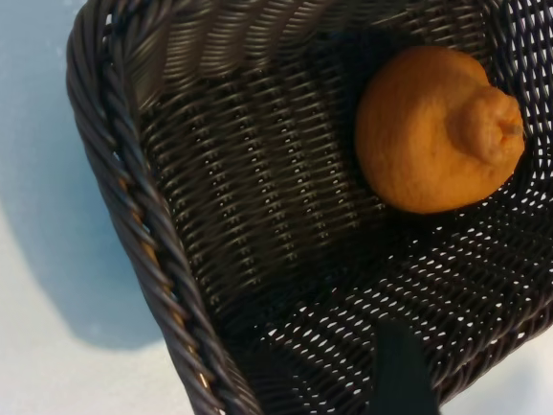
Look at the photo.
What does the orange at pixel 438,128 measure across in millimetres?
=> 64mm
